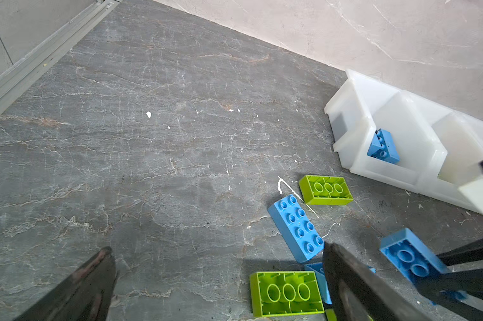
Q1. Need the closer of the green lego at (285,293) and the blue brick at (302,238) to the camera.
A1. green lego

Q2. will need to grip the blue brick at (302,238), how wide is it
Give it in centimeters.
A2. 3.5

